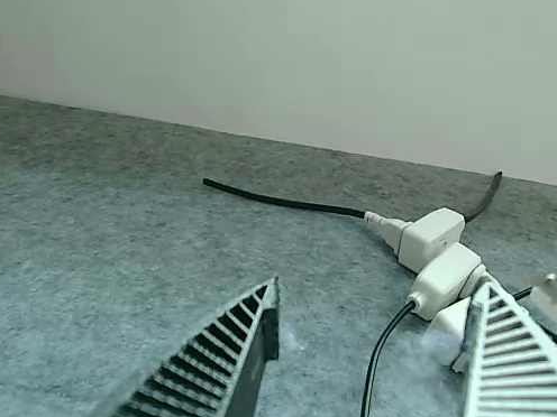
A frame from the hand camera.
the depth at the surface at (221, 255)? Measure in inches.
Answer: 13.0 inches
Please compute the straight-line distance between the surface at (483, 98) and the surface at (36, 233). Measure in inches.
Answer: 14.1 inches
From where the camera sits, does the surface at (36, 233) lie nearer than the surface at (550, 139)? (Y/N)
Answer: Y
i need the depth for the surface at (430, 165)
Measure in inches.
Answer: 18.2 inches
